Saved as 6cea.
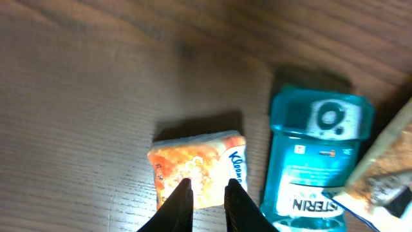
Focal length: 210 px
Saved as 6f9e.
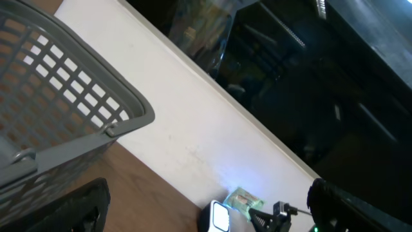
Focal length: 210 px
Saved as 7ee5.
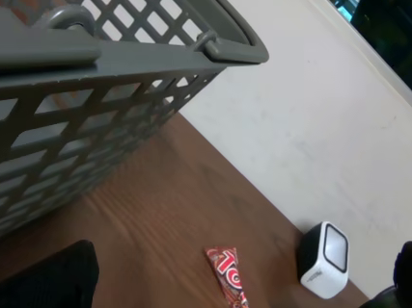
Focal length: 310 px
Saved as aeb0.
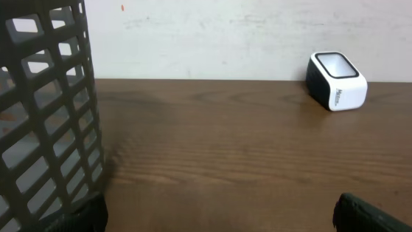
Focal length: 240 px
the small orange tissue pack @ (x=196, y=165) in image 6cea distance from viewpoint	15 centimetres
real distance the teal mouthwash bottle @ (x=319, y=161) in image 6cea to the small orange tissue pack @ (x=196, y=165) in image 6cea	9 centimetres
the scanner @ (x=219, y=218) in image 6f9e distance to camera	66 centimetres
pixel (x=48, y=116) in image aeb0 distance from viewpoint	18 centimetres
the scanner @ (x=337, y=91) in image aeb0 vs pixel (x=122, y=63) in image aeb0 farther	Pixel (x=122, y=63) in image aeb0
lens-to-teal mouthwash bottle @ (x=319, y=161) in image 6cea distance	15 centimetres
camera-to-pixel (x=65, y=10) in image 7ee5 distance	9 centimetres
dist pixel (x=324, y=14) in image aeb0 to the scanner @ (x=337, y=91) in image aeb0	19 centimetres
